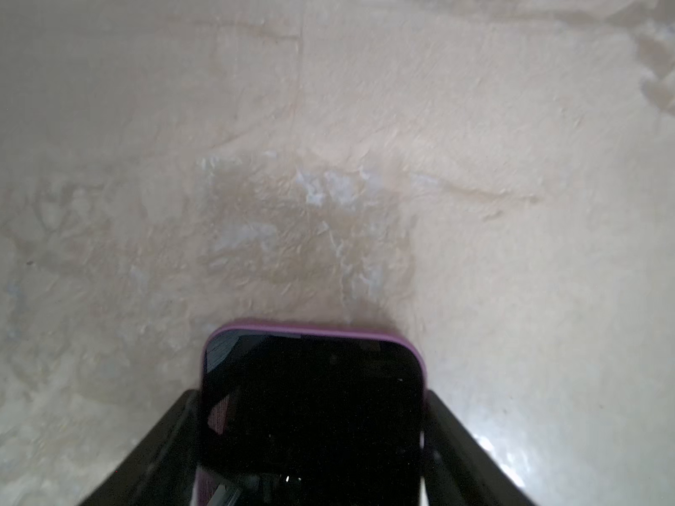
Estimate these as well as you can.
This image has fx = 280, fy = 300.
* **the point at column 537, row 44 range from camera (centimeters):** 10
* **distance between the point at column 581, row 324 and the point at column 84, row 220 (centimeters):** 17
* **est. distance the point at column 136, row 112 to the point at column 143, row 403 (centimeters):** 9
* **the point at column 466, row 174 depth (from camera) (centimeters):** 10
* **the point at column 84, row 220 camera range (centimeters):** 9
